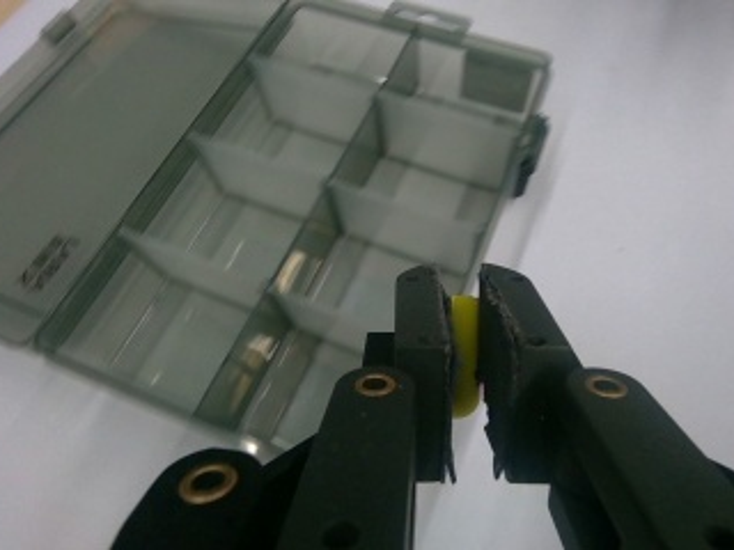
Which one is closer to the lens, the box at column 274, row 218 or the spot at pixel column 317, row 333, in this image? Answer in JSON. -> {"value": "spot at pixel column 317, row 333"}
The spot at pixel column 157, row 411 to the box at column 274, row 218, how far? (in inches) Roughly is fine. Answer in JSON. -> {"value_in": 4}
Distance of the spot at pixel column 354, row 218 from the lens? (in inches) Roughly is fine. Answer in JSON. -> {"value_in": 8}
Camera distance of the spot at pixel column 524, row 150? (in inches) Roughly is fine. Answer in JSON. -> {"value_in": 8}
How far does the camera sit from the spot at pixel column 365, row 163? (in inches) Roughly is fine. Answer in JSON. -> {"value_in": 9}
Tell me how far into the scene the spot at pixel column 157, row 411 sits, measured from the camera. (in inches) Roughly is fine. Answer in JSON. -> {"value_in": 8}
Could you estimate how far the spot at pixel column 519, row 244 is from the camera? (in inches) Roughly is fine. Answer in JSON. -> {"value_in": 9}
